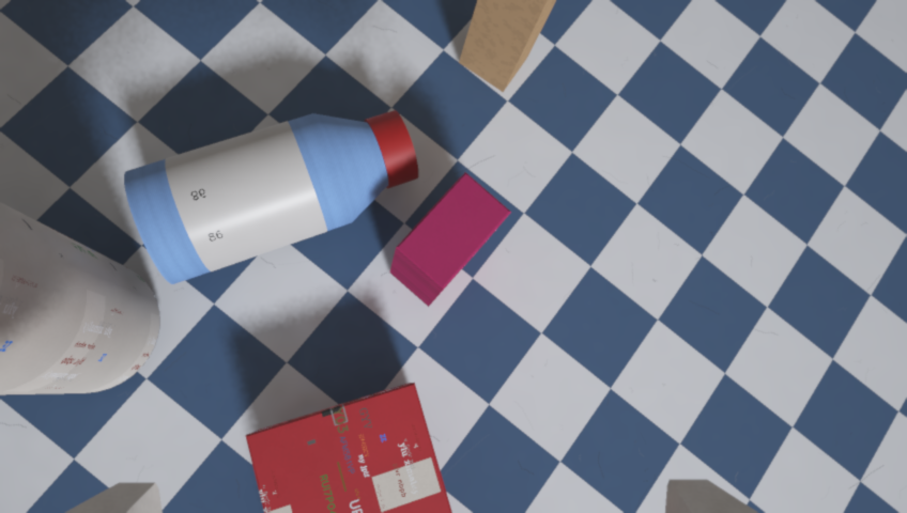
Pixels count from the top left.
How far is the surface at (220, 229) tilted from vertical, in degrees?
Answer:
51
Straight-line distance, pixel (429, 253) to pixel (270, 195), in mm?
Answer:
63
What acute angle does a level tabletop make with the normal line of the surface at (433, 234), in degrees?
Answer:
90
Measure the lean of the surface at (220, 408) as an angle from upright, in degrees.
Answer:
90
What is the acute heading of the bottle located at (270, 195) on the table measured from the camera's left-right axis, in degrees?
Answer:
22
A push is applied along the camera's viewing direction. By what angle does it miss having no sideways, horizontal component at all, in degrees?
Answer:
14
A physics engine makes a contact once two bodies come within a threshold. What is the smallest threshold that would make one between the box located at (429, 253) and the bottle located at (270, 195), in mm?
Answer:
16
